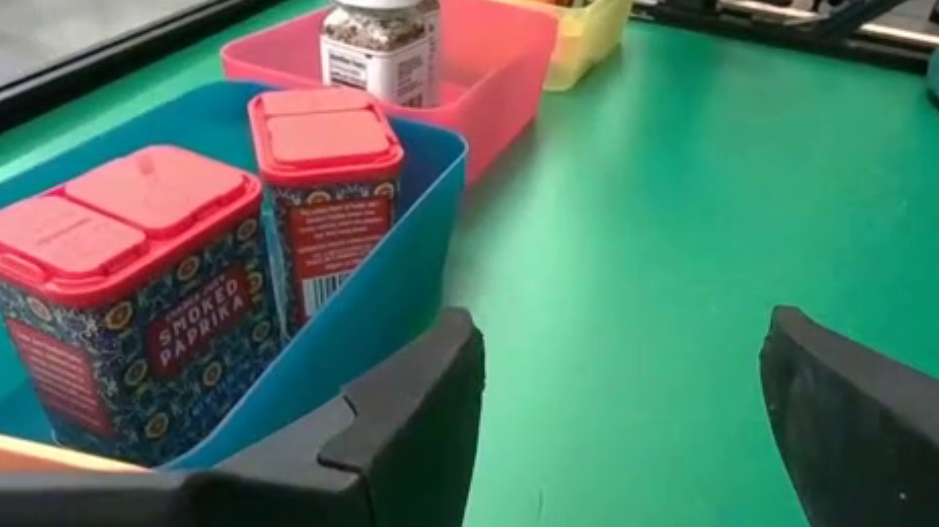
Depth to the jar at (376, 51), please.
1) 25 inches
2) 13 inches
2) 13 inches
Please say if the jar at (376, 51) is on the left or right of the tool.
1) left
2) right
1) left
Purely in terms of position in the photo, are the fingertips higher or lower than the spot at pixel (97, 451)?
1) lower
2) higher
2) higher
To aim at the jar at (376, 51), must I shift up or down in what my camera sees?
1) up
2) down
1) up
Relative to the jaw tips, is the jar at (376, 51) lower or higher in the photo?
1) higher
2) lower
1) higher
